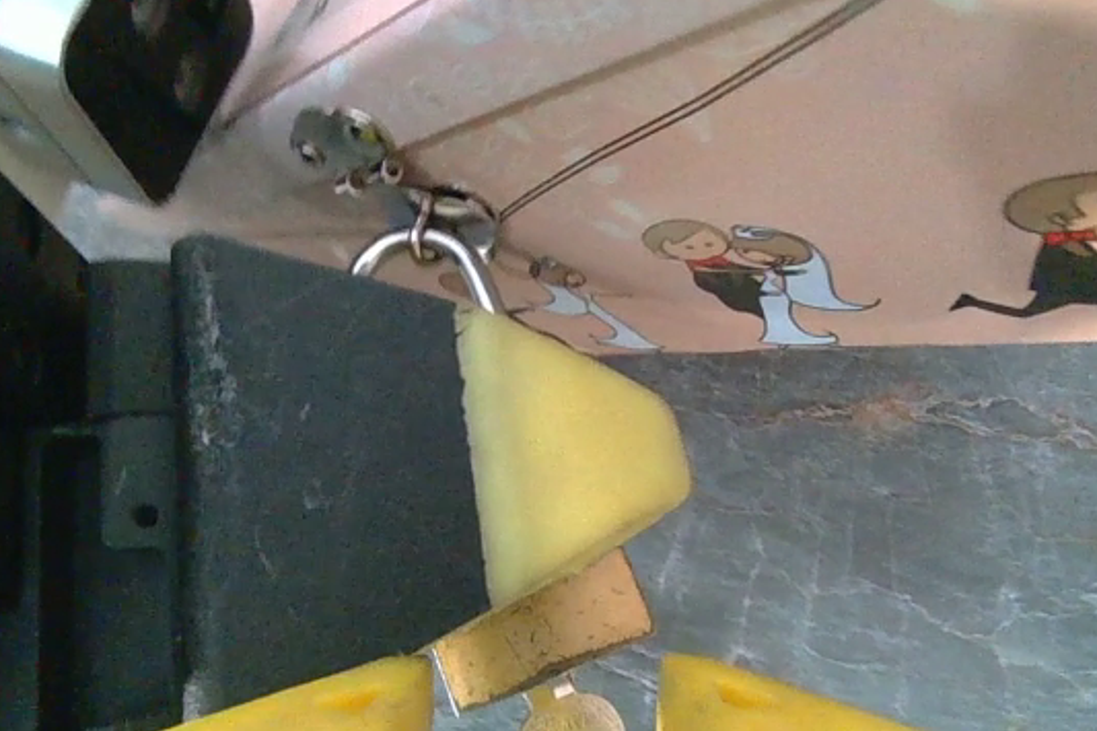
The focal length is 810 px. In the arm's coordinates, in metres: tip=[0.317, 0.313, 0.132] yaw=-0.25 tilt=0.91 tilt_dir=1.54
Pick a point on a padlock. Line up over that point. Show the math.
Padlock: at (544, 633)
Going straight down, the gripper lands at: (570, 700)
Error right in the picture ≈ -0.002 m
Error up in the picture ≈ 0.009 m
Picture right, in the arm's axes = (cos(yaw), sin(yaw)) = (cos(-0.25), sin(-0.25)) = (0.969, -0.247)
Picture up, in the arm's axes = (-sin(yaw), cos(yaw)) = (0.247, 0.969)
Move = error right * picture right + error up * picture up = -0.002 * (0.969, -0.247) + 0.009 * (0.247, 0.969) = (0.000, 0.009) m
New position = tip + move = (0.317, 0.313) + (0.000, 0.009) = (0.317, 0.322) m
Length of the move = sqrt(0.000^2 + 0.009^2) = 0.009 m
Already lined up (within 0.02 m)? 0.009 < 0.02, so yes
